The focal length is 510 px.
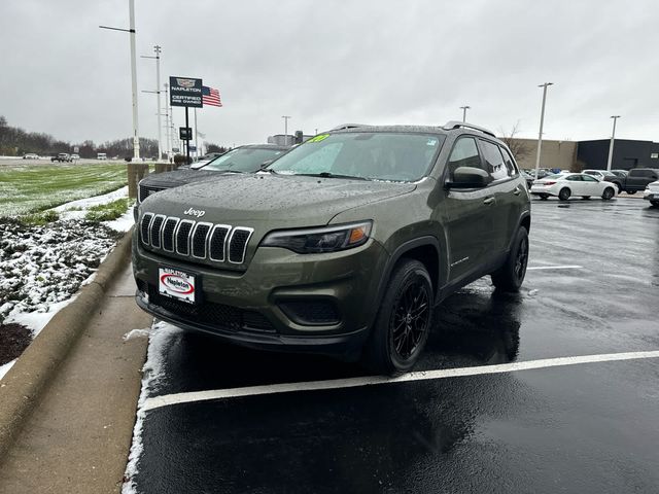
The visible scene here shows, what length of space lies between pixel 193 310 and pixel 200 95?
27016 millimetres

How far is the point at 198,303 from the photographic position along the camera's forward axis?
120 inches

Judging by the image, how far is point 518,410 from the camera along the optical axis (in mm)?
3215

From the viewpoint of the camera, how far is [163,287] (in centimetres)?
325

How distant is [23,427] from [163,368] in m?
0.97

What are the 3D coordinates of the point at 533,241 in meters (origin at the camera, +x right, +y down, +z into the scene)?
(4.36, -0.12, 10.81)

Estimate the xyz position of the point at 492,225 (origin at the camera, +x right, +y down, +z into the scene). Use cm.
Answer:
(155, -20, 483)

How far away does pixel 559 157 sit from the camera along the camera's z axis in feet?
250

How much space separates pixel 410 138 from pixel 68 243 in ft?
16.2

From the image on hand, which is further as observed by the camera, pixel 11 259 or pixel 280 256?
pixel 11 259

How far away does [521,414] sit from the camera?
317 centimetres

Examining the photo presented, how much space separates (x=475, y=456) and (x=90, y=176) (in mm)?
31764

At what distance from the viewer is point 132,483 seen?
2420 mm

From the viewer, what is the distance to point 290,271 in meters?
2.86

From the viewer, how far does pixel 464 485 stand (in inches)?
97.1

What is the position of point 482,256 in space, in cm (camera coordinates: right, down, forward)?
(142, 9, 470)

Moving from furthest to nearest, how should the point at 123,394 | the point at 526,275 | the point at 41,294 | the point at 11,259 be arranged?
the point at 526,275 > the point at 11,259 > the point at 41,294 > the point at 123,394

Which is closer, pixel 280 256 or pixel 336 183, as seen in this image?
pixel 280 256

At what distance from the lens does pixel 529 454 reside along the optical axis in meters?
2.73

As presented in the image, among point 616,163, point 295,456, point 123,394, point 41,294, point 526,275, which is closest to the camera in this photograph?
point 295,456

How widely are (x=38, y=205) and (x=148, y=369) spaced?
9287mm

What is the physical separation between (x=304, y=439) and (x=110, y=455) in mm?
1012
